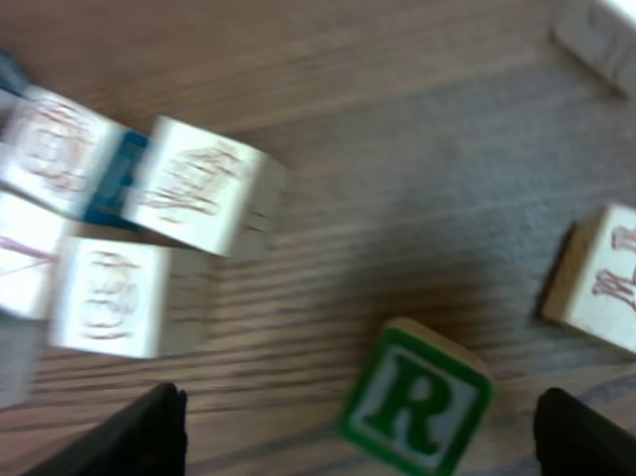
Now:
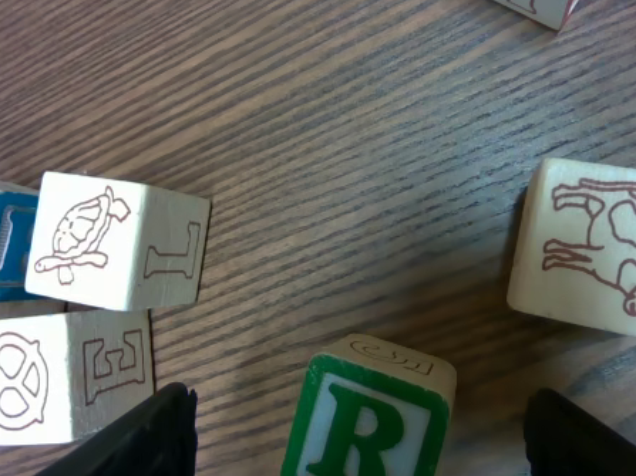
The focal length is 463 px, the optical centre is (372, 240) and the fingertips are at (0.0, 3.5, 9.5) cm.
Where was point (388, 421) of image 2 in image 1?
[438, 392]
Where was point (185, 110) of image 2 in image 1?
[288, 92]
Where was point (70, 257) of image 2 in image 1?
[183, 200]
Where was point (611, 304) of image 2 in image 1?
out of view
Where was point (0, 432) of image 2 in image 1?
[83, 338]
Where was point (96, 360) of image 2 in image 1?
[176, 293]
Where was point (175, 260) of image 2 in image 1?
[261, 221]
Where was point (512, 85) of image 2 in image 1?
[582, 135]
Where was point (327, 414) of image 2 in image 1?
[389, 377]
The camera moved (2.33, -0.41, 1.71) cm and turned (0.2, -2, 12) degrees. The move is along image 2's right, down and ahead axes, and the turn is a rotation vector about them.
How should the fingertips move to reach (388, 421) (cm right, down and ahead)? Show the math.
In image 1: (438, 392)
Lens distortion: small
With the camera's turn undone = (438, 392) rotated by (-0.2, 2, -12) degrees = (485, 376)
Shift in x = 485 − 388 = 97 px
Pixels from centre = 485 − 372 = 113 px
Depth = (focal length × move right − pixels from centre × move ahead) ÷ shift = (463 × 2.33 − 113 × 1.71) ÷ 97 = (1078.79 − 193.23) ÷ 97 = 885.56 ÷ 97 = 9.1 cm
Right of the camera = (x − centre x) × depth ÷ focal length = (388 − 372) × 9.1 ÷ 463 = 0.3 cm
Down from the camera = (y − centre y) × depth ÷ focal length = (421 − 240) × 9.1 ÷ 463 = 3.6 cm
From the fingertips = (right, down, depth) − fingertips = (0.3, 3.6, 9.1) − (0.0, 3.5, 9.5) = (0.3, 0.1, -0.4) cm
Between the fingers? yes
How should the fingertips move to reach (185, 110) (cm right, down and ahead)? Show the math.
In image 1: (288, 92)
Lens distortion: small
With the camera's turn undone = (288, 92) rotated by (-0.2, 2, -12) degrees = (276, 114)
Shift in x = 276 − 185 = 91 px
Pixels from centre = 276 − 372 = -96 px
Depth = (focal length × move right − pixels from centre × move ahead) ÷ shift = (463 × 2.33 − (-96) × 1.71) ÷ 91 = (1078.79 − (-164.16)) ÷ 91 = 1242.95 ÷ 91 = 13.7 cm
Right of the camera = (x − centre x) × depth ÷ focal length = (185 − 372) × 13.7 ÷ 463 = -5.5 cm
Down from the camera = (y − centre y) × depth ÷ focal length = (110 − 240) × 13.7 ÷ 463 = -3.8 cm
From the fingertips = (right, down, depth) − fingertips = (-5.5, -3.8, 13.7) − (0.0, 3.5, 9.5) = (-5.5, -7.3, 4.2) cm
Between the fingers? no
